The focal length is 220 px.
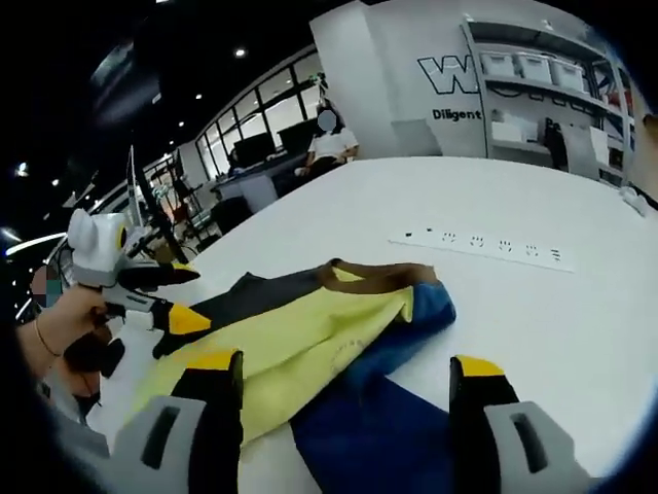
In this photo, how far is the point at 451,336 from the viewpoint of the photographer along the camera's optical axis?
0.537 feet

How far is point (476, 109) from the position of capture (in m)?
1.505

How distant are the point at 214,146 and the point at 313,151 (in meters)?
4.464

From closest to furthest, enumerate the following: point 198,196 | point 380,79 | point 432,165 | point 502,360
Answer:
point 502,360 → point 432,165 → point 380,79 → point 198,196

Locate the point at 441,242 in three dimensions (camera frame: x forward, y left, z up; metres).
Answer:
(0.276, -0.138, 0.022)

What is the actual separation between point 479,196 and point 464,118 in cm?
209.0

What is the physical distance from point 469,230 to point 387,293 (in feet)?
0.601

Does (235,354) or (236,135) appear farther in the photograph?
(236,135)

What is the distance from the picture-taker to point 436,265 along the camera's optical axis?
24.2cm

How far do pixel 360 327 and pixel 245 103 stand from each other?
498.8cm

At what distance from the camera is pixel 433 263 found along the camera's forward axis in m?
0.246

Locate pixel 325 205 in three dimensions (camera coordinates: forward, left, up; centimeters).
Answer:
(50.6, 3.7, 12.6)

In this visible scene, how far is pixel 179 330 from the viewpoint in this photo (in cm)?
13.6

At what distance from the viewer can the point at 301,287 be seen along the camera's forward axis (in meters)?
0.263

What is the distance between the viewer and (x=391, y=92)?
1.745 metres

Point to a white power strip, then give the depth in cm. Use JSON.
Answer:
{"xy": [483, 250], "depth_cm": 23.8}

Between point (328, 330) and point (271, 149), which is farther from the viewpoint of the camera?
point (271, 149)

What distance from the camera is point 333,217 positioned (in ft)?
1.417
